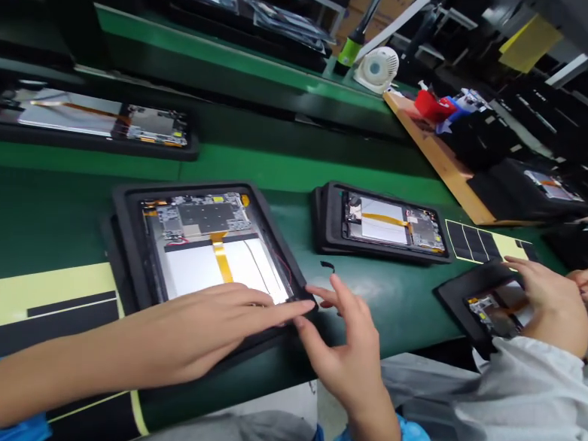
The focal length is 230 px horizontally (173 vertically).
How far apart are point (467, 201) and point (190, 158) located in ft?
2.072

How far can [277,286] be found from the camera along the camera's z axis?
266mm

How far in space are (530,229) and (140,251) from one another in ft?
3.171

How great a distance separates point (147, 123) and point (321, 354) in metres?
0.474

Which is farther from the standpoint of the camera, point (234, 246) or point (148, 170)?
point (148, 170)

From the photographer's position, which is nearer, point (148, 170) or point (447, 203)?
point (148, 170)

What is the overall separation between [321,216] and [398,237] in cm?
14.0

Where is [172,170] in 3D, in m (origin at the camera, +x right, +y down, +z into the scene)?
(-0.174, -0.096, 0.378)

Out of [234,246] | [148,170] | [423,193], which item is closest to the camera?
[234,246]

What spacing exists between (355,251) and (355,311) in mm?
152

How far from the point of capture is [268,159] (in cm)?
44.6

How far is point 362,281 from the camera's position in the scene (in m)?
0.343

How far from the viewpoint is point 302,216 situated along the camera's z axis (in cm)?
39.8

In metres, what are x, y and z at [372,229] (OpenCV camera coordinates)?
(0.128, 0.020, 0.360)

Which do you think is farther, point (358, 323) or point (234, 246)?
point (234, 246)

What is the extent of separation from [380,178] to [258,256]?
1.324ft

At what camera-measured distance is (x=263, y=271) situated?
0.273 m

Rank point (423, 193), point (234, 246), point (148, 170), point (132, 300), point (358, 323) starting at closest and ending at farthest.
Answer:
point (358, 323), point (132, 300), point (234, 246), point (148, 170), point (423, 193)

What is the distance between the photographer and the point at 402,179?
0.565m

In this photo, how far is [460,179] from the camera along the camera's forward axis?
1.874 ft

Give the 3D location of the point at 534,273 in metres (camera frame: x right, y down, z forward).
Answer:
(0.406, 0.118, 0.337)

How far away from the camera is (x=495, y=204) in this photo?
19.01 inches

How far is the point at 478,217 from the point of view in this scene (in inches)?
20.77
